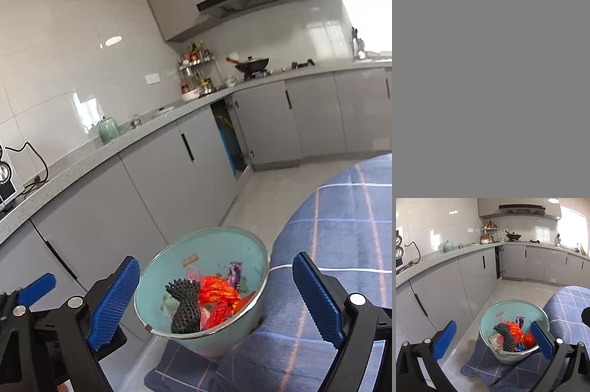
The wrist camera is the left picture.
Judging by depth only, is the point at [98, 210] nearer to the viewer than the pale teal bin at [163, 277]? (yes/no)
no
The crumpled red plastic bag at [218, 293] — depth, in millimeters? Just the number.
354
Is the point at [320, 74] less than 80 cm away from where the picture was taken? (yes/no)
no
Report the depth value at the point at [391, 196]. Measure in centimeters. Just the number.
24.9
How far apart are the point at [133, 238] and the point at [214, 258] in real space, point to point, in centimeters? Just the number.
45.0
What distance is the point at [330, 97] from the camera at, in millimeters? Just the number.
1264
